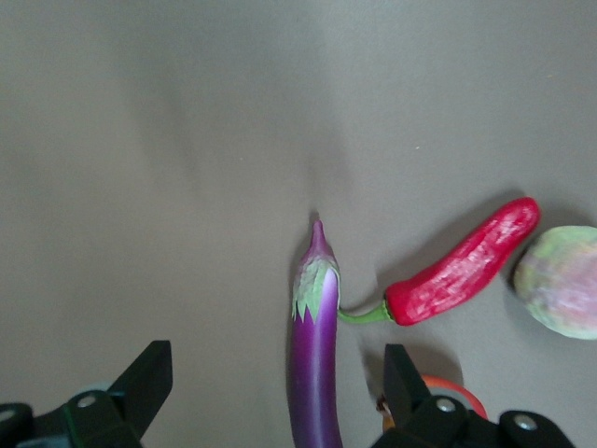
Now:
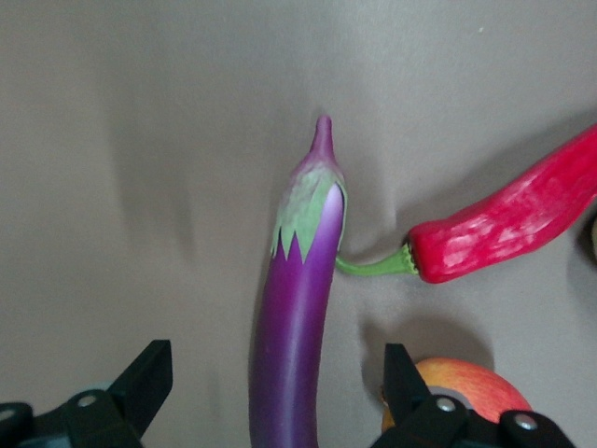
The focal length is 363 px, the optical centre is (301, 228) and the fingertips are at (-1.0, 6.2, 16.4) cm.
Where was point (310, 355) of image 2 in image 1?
[327, 384]
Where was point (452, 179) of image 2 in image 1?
[412, 249]
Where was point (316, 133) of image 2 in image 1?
[313, 234]
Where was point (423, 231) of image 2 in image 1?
[393, 292]
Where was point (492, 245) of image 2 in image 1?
[441, 299]
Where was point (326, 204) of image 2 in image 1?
[324, 284]
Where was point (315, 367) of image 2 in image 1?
[332, 390]
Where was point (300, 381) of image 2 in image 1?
[323, 402]
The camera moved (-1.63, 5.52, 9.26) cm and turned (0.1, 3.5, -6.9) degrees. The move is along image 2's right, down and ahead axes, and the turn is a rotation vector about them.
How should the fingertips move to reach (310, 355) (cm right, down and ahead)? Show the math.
In image 1: (327, 384)
Lens distortion: small
Corrected for the turn = (327, 384) rotated by (-0.1, -3.5, 6.9) degrees = (286, 385)
Shift in y = 385 - 355 = 30 px
Pixels from centre = 385 - 228 = 157 px
Depth = (focal length × move down - pixels from centre × move ahead) / shift = (363 × 5.52 - 157 × 9.26) / 30 = (2003.76 - 1453.82) / 30 = 549.94 / 30 = 18.3 cm
Right of the camera = (x - centre x) × depth / focal length = (310 - 301) × 18.3 / 363 = 0.5 cm
Down from the camera = (y - centre y) × depth / focal length = (355 - 228) × 18.3 / 363 = 6.4 cm
From the fingertips = (right, down, depth) - fingertips = (0.5, 6.4, 18.3) - (-1.0, 6.2, 16.4) = (1.5, 0.2, 1.9) cm
If I closed now, would that point be between the fingertips? no
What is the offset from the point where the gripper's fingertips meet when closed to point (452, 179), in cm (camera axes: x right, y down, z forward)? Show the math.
In image 1: (412, 249)
Lens distortion: small
Corrected for the turn = (412, 249) rotated by (-0.1, -3.5, 6.9) degrees = (385, 261)
Shift in y = 261 - 179 = 82 px
Pixels from centre = 261 - 228 = 33 px
Depth = (focal length × move down - pixels from centre × move ahead) / shift = (363 × 5.52 - 33 × 9.26) / 82 = (2003.76 - 305.58) / 82 = 1698.18 / 82 = 20.7 cm
Right of the camera = (x - centre x) × depth / focal length = (452 - 301) × 20.7 / 363 = 8.6 cm
Down from the camera = (y - centre y) × depth / focal length = (179 - 228) × 20.7 / 363 = -2.8 cm
From the fingertips = (right, down, depth) - fingertips = (8.6, -2.8, 20.7) - (-1.0, 6.2, 16.4) = (9.6, -9.0, 4.3) cm
If I closed now, would that point be between the fingertips? no
